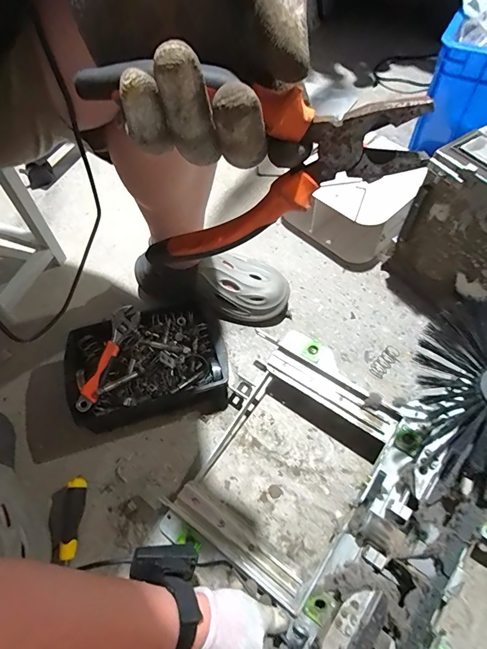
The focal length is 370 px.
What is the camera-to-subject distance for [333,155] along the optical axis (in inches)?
6.48

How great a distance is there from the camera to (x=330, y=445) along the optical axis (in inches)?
23.46

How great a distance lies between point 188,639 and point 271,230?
706 millimetres

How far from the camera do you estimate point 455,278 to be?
2.080 feet

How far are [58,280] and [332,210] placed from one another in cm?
59.0

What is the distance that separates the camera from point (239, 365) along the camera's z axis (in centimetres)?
67.5

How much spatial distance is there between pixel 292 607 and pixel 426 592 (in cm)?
16.3

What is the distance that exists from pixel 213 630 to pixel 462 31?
3.222 feet

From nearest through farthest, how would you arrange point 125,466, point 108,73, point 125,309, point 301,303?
point 108,73 → point 125,466 → point 125,309 → point 301,303

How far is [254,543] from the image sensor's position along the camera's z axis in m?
0.503

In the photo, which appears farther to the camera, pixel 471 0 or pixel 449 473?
pixel 471 0

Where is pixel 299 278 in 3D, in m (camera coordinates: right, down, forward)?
(0.114, -0.095, 0.761)

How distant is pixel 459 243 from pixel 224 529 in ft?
1.831

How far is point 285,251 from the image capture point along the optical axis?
0.803 m

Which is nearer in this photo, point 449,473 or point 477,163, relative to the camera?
point 449,473

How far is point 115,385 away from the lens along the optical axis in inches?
22.79

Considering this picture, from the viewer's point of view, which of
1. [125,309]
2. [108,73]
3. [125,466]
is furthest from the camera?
[125,309]

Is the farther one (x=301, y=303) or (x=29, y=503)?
(x=301, y=303)

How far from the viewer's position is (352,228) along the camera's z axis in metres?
0.712

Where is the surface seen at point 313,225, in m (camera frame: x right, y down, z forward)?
(0.147, -0.210, 0.790)

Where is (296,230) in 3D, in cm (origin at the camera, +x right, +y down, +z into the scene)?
(11.8, -21.1, 83.1)

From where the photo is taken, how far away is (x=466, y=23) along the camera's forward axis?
671 mm

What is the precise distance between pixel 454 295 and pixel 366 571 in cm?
46.8
